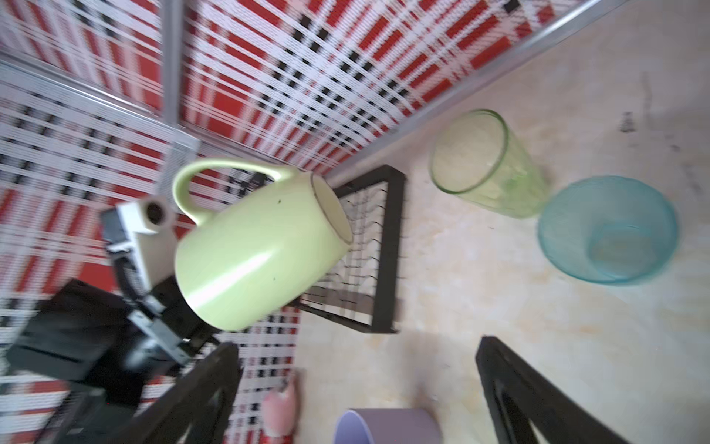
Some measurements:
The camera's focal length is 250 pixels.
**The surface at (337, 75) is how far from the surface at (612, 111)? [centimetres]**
45 centimetres

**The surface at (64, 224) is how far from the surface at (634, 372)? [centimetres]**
97 centimetres

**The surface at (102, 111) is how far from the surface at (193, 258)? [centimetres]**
76 centimetres

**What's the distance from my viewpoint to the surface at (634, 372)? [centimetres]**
About 22 centimetres from the camera.

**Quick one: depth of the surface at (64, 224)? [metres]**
That's 0.56 metres.

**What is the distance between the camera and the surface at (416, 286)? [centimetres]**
It's about 43 centimetres away.

